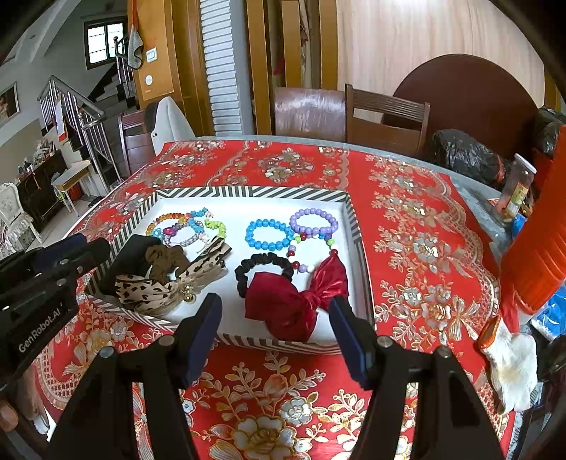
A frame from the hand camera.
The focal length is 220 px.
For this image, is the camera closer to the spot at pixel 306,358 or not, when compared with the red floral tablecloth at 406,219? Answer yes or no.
Yes.
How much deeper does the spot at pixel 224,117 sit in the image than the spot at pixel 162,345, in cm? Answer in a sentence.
The spot at pixel 224,117 is more remote from the camera than the spot at pixel 162,345 by 100.0 centimeters.
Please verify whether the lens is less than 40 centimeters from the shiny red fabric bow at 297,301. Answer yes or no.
Yes.
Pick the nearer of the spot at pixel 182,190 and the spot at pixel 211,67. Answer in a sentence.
Comparing the spot at pixel 182,190 and the spot at pixel 211,67, the smaller distance from the camera belongs to the spot at pixel 182,190.
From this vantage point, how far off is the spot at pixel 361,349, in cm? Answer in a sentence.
From the lens, the spot at pixel 361,349 is about 7.3 centimeters away.
